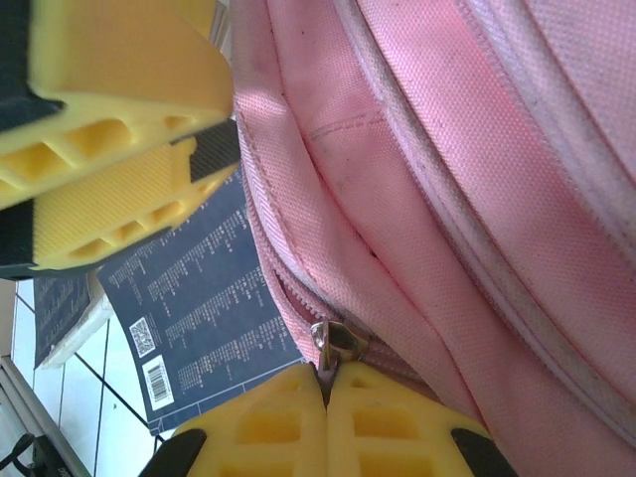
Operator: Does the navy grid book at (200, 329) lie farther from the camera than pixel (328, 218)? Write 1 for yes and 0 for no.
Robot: 1
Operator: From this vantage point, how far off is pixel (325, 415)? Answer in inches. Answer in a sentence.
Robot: The depth of pixel (325, 415) is 2.6 in.
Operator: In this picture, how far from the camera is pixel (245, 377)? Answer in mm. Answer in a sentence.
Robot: The estimated depth of pixel (245, 377) from the camera is 216 mm.
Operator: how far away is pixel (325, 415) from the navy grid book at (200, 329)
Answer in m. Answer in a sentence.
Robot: The 3D distance between the navy grid book at (200, 329) and pixel (325, 415) comes to 0.192 m.
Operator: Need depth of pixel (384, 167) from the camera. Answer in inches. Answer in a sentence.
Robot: The camera is separated from pixel (384, 167) by 4.2 in.
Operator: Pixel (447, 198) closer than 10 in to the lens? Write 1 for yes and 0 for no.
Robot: 1
